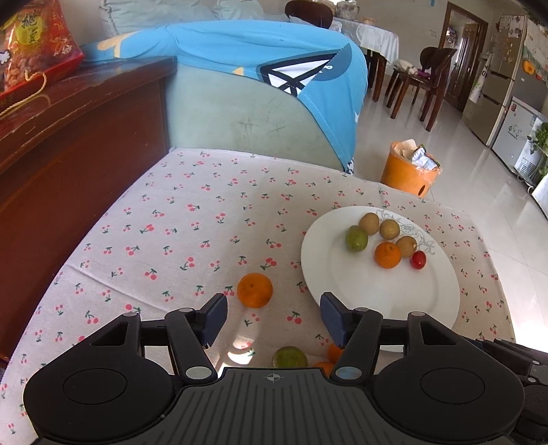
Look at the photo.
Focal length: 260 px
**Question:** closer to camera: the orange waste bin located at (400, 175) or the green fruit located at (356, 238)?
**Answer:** The green fruit.

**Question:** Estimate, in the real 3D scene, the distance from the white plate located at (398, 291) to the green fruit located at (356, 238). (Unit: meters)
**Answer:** 0.077 m.

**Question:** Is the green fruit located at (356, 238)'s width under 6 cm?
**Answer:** Yes.

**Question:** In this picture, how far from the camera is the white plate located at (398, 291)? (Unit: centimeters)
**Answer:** 25.8 cm.

